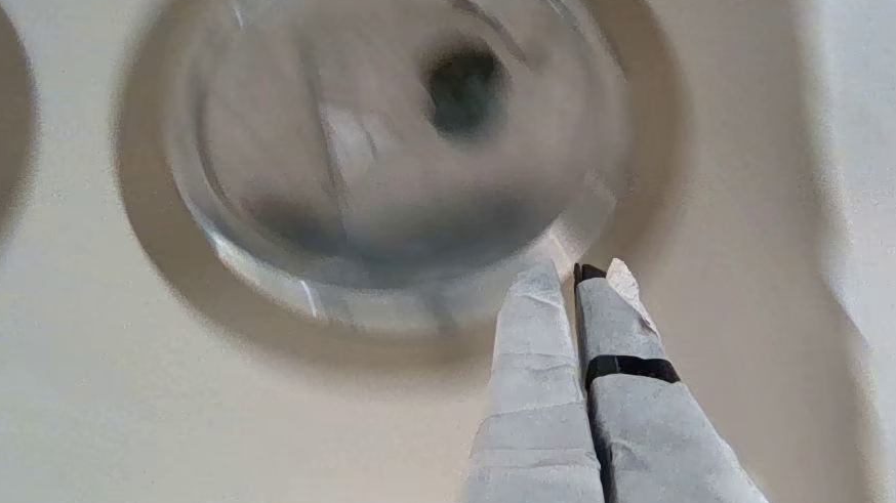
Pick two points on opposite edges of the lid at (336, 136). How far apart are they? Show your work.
Real size ≈ 25.1 cm
Endpoints: (167, 136), (627, 136)
Apparent size = 627 - 167 = 460 px
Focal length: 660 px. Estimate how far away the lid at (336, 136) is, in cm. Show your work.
Depth = focal length * real size / apparent size = 660 * 25.1 / 460 = 36.0 cm
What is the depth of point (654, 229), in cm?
35.4
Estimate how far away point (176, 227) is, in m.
0.342
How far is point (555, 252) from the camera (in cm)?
34.9
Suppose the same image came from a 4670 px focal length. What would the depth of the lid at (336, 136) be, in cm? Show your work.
Depth = focal length * real size / apparent size = 4670 * 25.1 / 460 = 254.8 cm
